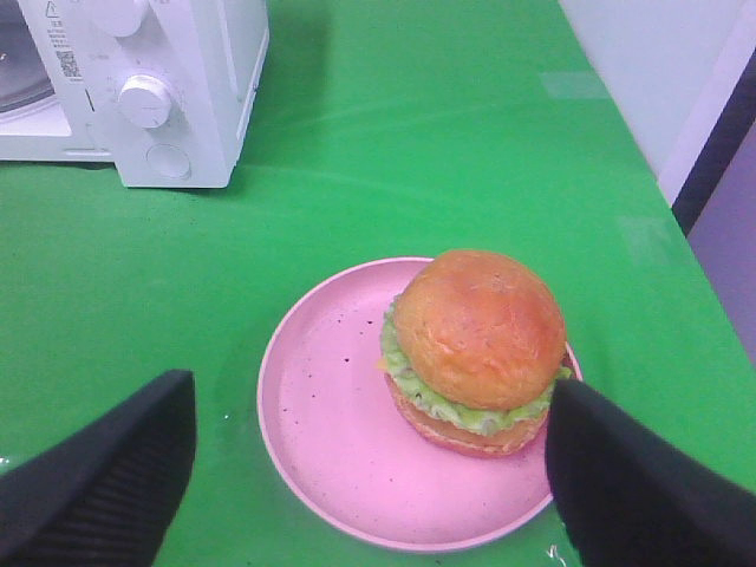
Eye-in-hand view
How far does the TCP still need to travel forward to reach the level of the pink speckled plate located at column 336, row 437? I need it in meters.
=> Roughly 0.217 m
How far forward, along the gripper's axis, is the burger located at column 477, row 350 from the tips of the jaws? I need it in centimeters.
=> Roughly 18.3 cm
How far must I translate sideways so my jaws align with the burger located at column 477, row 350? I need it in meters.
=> 0.052 m to the right
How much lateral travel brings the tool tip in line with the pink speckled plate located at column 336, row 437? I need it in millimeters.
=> 27 mm to the left
